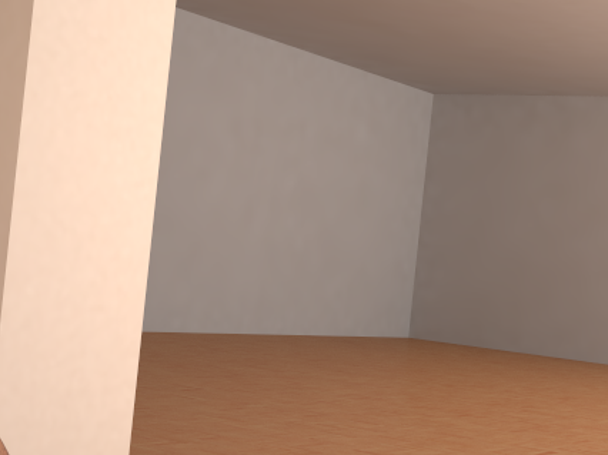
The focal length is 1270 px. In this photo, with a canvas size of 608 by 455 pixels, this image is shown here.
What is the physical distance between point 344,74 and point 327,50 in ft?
3.51

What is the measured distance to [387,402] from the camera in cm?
1003

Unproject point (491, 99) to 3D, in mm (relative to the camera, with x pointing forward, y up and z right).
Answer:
(19988, 2042, 2980)

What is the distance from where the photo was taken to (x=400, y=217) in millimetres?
20113

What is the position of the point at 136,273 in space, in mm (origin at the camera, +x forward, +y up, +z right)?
(4769, -171, -617)

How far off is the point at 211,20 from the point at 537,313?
6.77 meters

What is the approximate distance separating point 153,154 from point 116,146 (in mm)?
190

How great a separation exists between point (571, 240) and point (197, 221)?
598 centimetres

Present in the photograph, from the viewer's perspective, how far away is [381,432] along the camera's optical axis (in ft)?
26.7

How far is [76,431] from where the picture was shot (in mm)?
4584

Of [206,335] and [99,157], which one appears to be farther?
[206,335]

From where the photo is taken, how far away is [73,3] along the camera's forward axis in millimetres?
4454

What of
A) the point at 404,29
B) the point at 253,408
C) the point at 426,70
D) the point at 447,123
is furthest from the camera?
the point at 447,123

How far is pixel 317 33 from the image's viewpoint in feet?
54.0

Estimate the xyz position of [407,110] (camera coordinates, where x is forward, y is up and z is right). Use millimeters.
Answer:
(20081, 1856, 1646)

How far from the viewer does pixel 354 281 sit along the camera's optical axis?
757 inches

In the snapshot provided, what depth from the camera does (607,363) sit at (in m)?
18.4

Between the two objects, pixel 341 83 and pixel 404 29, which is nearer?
pixel 404 29

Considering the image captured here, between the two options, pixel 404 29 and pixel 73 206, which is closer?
pixel 73 206

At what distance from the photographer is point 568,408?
10969 millimetres

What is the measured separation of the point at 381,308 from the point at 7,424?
15703 mm

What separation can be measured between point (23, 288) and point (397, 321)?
16.1 meters

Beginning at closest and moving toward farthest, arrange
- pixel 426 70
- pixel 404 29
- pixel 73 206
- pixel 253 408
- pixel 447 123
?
pixel 73 206, pixel 253 408, pixel 404 29, pixel 426 70, pixel 447 123
